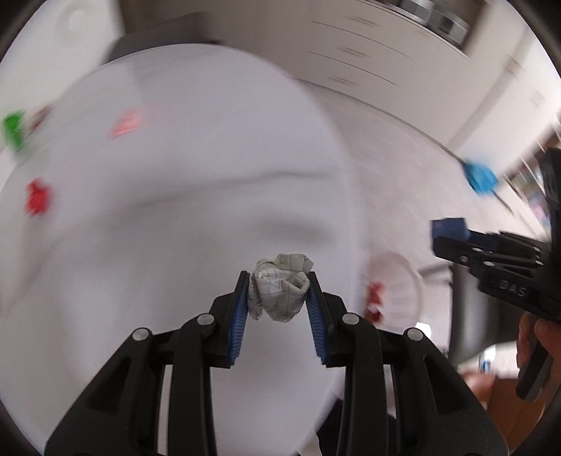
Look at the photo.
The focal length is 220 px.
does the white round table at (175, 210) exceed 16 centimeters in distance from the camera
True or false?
True.
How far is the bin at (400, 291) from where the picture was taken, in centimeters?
Around 51.8 centimeters.
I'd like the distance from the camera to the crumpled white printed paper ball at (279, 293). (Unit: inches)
About 4.2 inches from the camera.
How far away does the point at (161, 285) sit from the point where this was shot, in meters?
I'd estimate 0.206 meters.
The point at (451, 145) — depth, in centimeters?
I'd estimate 143.0 centimeters.
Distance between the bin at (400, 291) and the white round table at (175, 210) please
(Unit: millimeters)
~582 millimeters
